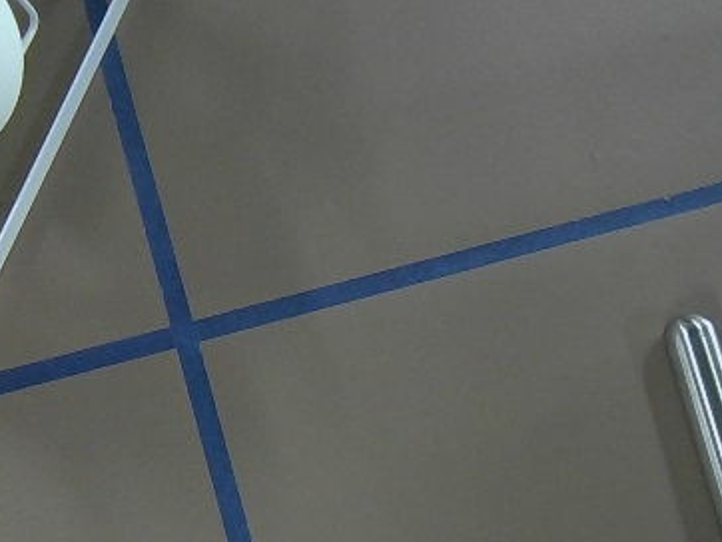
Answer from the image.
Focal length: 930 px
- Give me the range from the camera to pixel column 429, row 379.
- Around 42.0cm
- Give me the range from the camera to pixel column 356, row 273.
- Around 42.8cm
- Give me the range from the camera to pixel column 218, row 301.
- Around 42.3cm
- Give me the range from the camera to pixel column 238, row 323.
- Around 42.1cm
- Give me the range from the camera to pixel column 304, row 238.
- Around 43.0cm
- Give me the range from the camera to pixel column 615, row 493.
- Around 41.3cm
